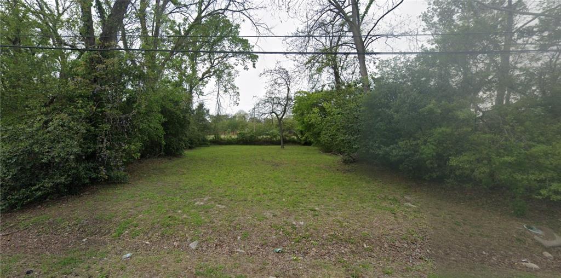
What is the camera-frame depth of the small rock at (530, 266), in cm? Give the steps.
Edge pixels: (521, 262), (540, 268)
Real span parallel to the image plane ≈ 24.0 cm
Span in pixels = √((540 - 521)² + (268 - 262)²) = 20 px
Focal length ≈ 200 px
Depth = focal length × real span / span in pixels = 200 × 24.0 / 20 = 240.0 cm
